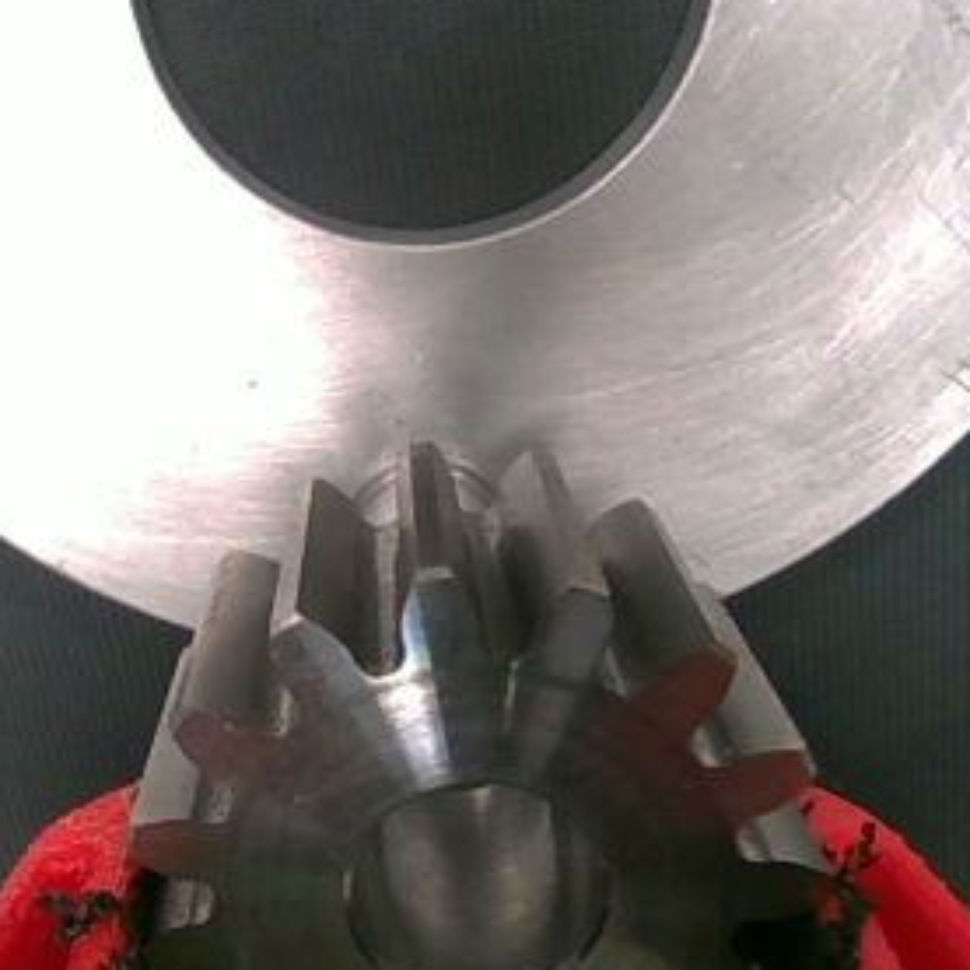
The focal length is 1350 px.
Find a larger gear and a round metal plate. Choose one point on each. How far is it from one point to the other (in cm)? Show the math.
Larger gear: at (481, 768), depth ≈ 7.5 cm
Round metal plate: at (894, 166), depth ≈ 11.9 cm
Difference in the image plane ≈ 6.0 cm
Depth difference = 11.9 − 7.5 = 4.4 cm
Straight-line distance = √(difference in the image plane² + depth difference²) = √(6.0² + 4.4²) = 7.4 cm
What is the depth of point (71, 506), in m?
0.13
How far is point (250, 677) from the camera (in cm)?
8.0
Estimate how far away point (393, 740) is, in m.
0.07
